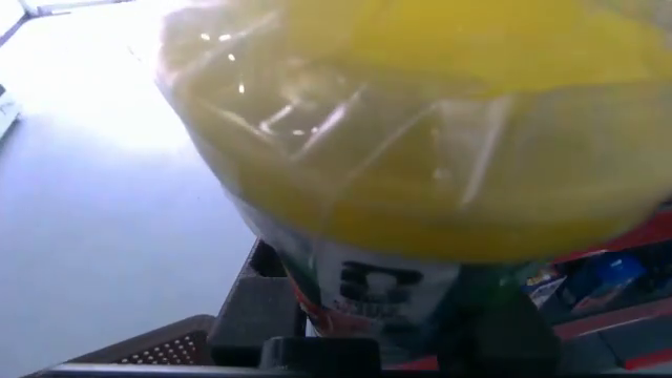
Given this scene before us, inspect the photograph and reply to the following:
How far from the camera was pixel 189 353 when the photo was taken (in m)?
0.39
